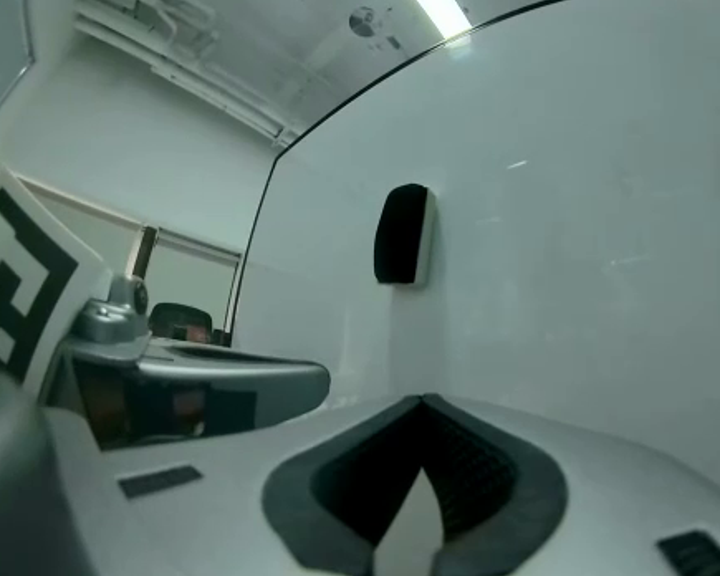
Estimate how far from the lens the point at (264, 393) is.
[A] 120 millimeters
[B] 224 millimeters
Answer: A
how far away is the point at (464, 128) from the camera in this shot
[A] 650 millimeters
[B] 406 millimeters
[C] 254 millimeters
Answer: C
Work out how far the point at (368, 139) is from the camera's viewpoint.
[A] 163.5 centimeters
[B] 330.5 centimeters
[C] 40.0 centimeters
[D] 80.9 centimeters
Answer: C
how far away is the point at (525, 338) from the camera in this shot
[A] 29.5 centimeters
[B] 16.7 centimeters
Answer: B
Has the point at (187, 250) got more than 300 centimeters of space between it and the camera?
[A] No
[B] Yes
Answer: A
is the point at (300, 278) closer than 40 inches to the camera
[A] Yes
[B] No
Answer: A
